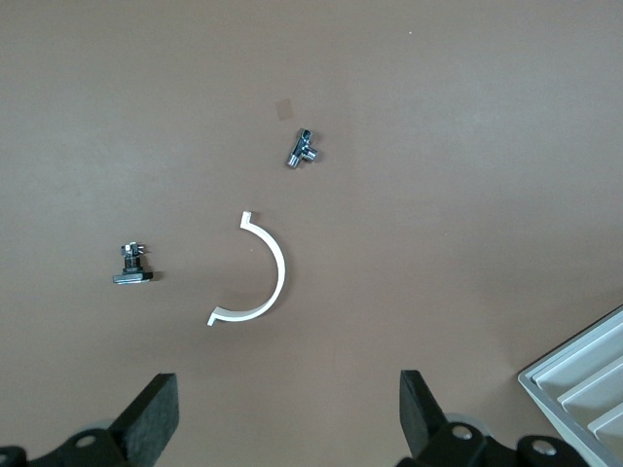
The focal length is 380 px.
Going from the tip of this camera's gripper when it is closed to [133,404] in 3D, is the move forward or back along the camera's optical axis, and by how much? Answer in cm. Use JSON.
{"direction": "back", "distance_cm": 3.9}

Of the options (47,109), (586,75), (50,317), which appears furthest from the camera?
(50,317)

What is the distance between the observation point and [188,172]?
0.594 metres

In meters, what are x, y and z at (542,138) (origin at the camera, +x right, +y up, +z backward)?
(0.340, 0.148, -0.557)

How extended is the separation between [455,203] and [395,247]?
11.2cm

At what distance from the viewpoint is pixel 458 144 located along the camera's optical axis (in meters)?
0.565

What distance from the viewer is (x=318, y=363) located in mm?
625

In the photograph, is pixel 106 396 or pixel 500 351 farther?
pixel 106 396

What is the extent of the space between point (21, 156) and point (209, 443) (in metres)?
0.574

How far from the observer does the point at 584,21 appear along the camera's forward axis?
20.94 inches

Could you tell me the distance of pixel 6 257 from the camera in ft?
2.071

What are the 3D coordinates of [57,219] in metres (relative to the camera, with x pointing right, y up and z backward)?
(-0.423, 0.030, -0.617)

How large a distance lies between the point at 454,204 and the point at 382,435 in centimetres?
40.3

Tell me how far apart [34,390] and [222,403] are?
0.338 meters

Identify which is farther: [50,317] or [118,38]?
[50,317]

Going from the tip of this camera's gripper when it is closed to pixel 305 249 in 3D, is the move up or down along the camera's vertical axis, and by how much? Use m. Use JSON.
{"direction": "up", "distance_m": 0.043}

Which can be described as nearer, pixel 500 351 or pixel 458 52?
pixel 458 52

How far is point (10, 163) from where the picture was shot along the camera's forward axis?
1.997 ft

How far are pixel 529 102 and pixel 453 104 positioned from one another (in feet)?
0.362

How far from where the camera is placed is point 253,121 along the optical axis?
57.7cm

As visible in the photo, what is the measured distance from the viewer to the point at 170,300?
625mm

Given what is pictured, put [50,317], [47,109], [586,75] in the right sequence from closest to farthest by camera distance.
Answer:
[586,75], [47,109], [50,317]

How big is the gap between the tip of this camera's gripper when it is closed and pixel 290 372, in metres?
0.495

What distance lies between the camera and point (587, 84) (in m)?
0.543

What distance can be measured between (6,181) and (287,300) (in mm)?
501

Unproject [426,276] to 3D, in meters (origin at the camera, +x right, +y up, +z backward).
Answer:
(0.177, -0.062, -0.595)

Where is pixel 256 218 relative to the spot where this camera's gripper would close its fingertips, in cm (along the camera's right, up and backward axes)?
(-8.2, 9.3, -43.4)
